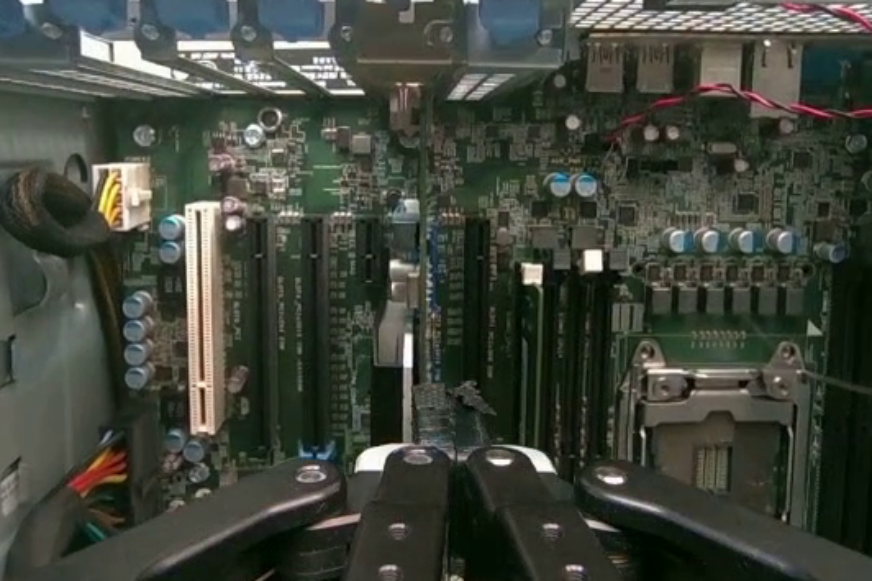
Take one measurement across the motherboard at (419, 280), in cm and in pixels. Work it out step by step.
Physical span ≈ 27.3 cm
Endpoints: (125, 278), (830, 285)
Apparent span = √((830 − 125)² + (285 − 278)²) = 705 px
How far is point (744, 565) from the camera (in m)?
0.082
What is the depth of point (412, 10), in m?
0.129
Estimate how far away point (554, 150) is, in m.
0.244
